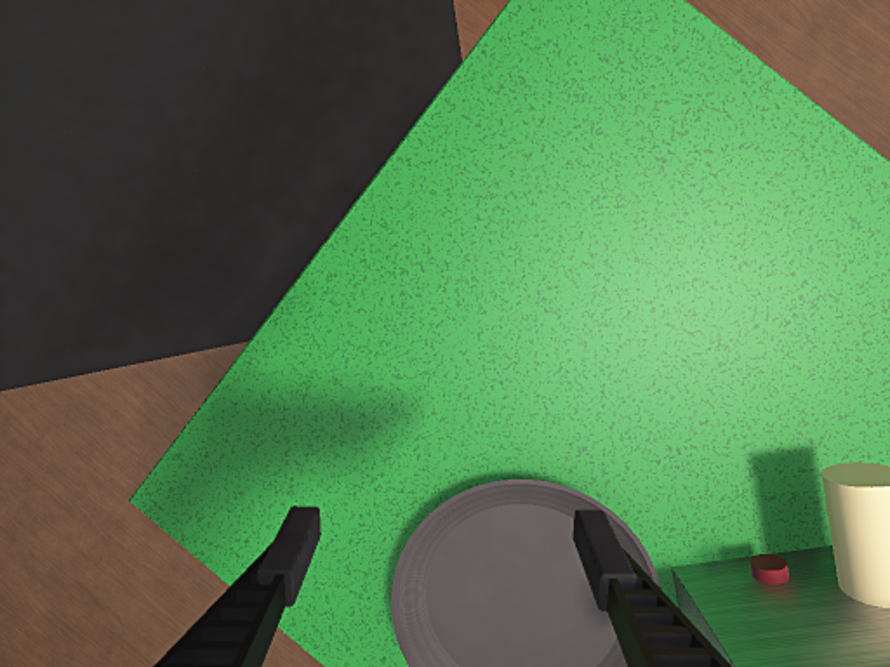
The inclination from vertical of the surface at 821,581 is 0°.
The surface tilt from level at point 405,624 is 35°.
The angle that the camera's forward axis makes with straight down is 7°.
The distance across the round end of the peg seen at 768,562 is 2.1 centimetres.
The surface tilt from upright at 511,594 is 90°.
